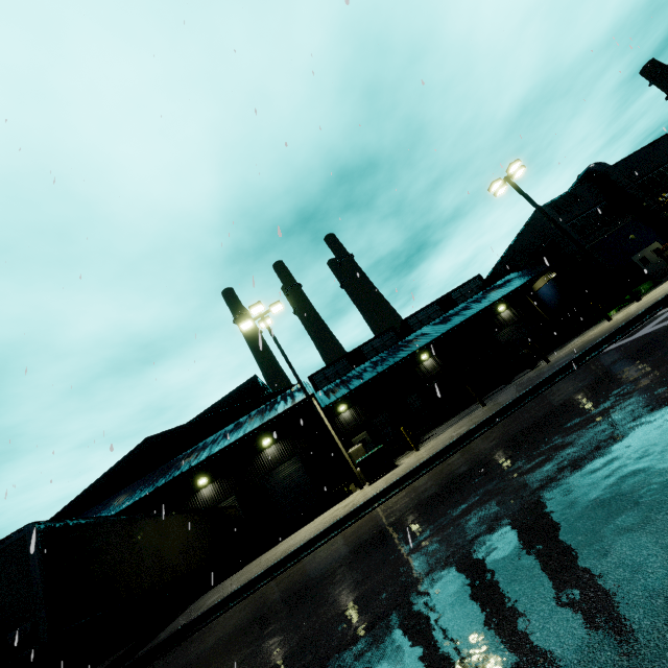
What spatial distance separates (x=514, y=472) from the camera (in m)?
5.17

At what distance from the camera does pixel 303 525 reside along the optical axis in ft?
72.7

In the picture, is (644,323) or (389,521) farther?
(644,323)

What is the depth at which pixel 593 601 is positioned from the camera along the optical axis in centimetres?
203

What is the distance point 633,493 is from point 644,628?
4.81 ft

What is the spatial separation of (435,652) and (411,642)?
370 millimetres

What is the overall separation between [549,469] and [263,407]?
21.4 metres

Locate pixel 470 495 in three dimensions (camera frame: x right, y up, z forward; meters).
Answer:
(2.22, -2.63, 5.44)

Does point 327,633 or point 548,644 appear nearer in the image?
point 548,644

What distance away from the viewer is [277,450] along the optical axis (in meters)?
24.0

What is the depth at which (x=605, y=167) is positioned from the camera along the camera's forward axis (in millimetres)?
28656

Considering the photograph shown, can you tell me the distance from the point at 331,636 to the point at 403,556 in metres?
1.40

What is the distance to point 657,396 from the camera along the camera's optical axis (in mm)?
4477

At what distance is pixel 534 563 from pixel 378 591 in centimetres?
220

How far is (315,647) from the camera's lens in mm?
3744

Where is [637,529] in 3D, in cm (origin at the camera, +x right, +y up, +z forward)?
(215, -139, 237)

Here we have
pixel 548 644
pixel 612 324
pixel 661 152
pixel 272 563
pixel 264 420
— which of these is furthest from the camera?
pixel 661 152

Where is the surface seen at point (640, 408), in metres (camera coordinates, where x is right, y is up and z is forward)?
(4.06, -0.99, 4.43)

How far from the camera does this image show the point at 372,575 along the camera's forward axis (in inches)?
188

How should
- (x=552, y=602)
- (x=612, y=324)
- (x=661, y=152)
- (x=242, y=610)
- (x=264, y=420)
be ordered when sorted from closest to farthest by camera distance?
1. (x=552, y=602)
2. (x=242, y=610)
3. (x=612, y=324)
4. (x=264, y=420)
5. (x=661, y=152)

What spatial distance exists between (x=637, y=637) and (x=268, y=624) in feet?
19.1

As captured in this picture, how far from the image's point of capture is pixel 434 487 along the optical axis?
752 cm

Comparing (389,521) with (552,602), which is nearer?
(552,602)
